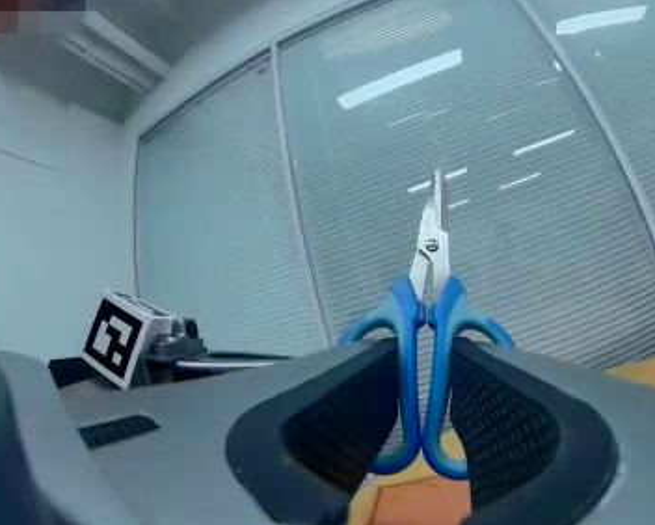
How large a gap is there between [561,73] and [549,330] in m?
0.852

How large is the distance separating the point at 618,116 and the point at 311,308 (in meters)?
1.217

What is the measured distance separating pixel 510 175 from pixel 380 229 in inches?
17.54

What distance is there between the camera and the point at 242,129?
1.196 m

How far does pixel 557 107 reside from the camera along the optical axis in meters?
0.585

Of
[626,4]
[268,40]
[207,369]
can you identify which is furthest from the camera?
[268,40]

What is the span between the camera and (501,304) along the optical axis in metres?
0.704

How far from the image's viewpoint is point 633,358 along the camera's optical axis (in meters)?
0.499

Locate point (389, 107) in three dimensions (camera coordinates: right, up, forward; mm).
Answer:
(194, 542, 871)

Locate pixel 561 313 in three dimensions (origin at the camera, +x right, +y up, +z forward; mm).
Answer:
(631, -179, 616)

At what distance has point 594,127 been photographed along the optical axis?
0.528 m

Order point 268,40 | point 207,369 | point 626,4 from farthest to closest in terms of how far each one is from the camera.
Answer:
point 268,40
point 626,4
point 207,369

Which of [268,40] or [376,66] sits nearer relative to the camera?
[376,66]

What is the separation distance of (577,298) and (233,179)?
1330 mm

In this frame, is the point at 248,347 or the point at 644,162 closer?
the point at 644,162

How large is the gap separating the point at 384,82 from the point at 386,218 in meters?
0.518

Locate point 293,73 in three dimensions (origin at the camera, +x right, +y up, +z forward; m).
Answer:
(-0.197, 0.800, 1.090)

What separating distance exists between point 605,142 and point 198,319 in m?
1.680

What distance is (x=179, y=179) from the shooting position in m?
1.382

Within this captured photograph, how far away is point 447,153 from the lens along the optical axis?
30.52 inches

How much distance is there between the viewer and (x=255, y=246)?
1117 mm

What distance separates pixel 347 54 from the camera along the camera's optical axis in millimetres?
968

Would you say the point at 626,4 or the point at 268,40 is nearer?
the point at 626,4
